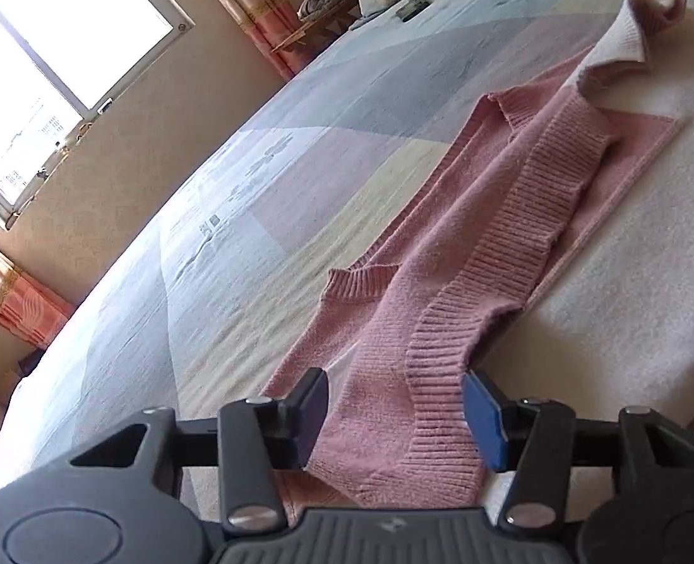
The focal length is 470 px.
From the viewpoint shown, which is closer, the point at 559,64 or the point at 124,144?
the point at 559,64

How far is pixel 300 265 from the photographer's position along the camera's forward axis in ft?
1.440

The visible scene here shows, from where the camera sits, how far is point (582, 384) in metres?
0.177

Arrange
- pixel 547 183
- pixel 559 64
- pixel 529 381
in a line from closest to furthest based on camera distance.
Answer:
pixel 529 381 < pixel 547 183 < pixel 559 64

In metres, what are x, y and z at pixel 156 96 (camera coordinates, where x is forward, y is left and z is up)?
(2.099, 0.970, 0.910)

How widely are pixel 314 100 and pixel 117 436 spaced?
0.918 meters

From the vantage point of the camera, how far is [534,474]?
7.1 cm

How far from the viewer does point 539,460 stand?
0.075 metres

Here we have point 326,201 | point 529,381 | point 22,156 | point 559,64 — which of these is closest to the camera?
point 529,381

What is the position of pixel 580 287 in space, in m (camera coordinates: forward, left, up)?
(0.206, -0.111, -0.003)

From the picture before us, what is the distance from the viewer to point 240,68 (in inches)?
86.49

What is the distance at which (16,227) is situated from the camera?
1994mm

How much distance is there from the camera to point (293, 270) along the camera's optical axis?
1.454 ft

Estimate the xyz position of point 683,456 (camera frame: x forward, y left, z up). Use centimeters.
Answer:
(7.1, -6.5, -3.5)

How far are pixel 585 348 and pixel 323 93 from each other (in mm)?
837

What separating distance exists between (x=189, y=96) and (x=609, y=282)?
7.732 feet

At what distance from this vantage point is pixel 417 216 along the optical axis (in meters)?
0.359

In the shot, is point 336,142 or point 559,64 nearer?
point 559,64

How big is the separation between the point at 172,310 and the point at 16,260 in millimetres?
2092

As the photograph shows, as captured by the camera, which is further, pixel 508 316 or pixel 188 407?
pixel 188 407

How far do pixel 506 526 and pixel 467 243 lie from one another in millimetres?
191

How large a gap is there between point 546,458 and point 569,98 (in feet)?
0.821

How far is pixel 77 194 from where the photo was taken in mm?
2083
